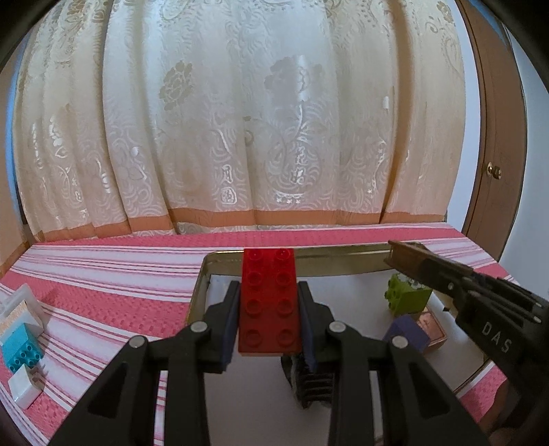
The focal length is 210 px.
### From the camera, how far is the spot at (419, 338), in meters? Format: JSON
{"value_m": 0.119}

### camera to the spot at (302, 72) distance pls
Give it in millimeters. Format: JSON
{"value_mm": 250}

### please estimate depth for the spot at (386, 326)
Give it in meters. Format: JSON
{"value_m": 0.179}

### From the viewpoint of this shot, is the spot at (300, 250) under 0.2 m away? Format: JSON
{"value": false}

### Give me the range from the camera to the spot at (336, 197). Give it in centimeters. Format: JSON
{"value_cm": 37.5}

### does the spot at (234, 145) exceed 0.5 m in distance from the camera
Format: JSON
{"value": false}

